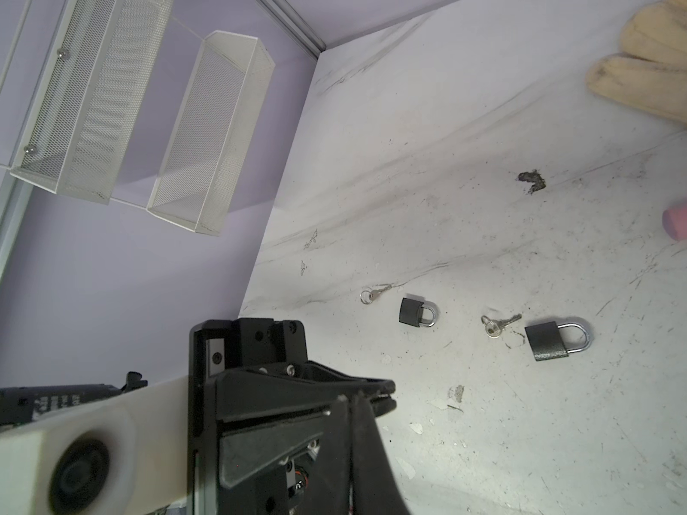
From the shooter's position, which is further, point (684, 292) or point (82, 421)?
point (684, 292)

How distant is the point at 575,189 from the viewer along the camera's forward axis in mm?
299

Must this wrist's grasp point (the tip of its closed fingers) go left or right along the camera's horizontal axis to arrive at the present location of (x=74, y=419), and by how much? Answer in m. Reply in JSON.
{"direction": "left", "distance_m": 0.084}

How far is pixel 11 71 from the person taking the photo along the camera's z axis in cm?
40.3

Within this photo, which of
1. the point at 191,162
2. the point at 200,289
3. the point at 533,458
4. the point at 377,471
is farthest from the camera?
the point at 200,289

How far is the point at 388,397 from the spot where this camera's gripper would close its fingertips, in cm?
3.8

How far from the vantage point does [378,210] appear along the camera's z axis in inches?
18.55

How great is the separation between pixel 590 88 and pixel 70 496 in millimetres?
469

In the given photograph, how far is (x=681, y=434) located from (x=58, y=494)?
37.8 centimetres

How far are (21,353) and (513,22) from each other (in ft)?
2.914

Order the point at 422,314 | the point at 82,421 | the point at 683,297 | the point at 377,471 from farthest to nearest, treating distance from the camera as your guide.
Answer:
1. the point at 422,314
2. the point at 683,297
3. the point at 82,421
4. the point at 377,471

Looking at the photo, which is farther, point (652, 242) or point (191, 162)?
point (191, 162)

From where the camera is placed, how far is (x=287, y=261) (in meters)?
0.606

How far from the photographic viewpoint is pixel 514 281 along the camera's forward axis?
32.1cm

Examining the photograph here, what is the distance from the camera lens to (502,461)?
0.975 feet

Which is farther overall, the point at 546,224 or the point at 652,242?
the point at 546,224

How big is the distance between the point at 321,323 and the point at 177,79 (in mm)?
497

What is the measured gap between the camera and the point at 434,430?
346 mm

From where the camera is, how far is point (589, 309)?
0.899ft

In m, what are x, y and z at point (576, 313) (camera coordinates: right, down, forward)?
(0.228, 0.051, 0.280)

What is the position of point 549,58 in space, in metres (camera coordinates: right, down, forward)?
(0.251, -0.227, 0.341)

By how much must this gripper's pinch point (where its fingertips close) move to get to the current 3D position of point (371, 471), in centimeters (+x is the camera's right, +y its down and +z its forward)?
(0.6, -0.3, -2.9)

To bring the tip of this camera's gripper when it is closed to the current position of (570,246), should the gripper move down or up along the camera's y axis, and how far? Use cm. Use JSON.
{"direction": "up", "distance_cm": 5.9}

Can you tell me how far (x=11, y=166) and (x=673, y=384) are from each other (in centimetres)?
79.2

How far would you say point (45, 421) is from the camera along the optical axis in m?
0.088

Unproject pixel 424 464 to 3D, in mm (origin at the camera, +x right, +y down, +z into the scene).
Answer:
(96, 228, 347)

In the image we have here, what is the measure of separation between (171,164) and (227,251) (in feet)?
0.686
